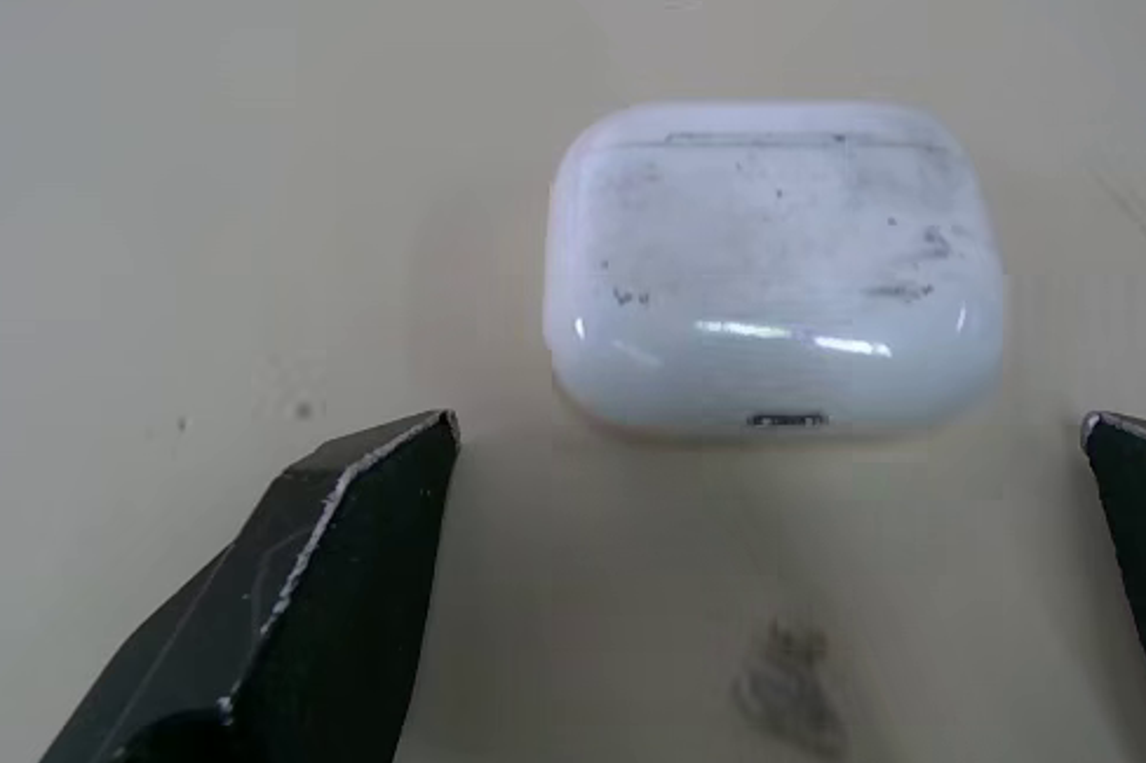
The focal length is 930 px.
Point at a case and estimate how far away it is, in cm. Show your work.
Location: (773, 273)
Opposite edges: (545, 269), (1001, 269)
Size in the image = 1001 − 545 = 456 px
True size ≈ 4.9 cm
Distance from the camera = focal length × true size / size in the image = 930 × 4.9 / 456 = 10.0 cm
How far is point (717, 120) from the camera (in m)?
0.108
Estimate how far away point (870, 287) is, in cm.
9.6
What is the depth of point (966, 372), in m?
0.100
